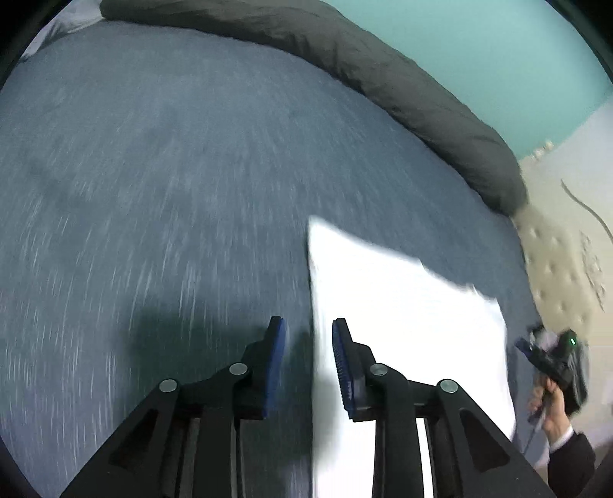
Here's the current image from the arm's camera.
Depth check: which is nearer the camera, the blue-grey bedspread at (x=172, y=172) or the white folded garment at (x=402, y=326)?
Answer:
the blue-grey bedspread
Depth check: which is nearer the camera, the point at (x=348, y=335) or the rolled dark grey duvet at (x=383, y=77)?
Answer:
the point at (x=348, y=335)
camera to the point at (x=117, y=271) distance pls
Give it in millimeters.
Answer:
90 millimeters
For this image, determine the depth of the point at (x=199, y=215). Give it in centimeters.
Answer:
12.8 centimeters
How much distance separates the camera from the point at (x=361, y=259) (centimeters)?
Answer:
17.6 centimeters
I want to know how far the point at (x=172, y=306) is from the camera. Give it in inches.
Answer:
3.9 inches
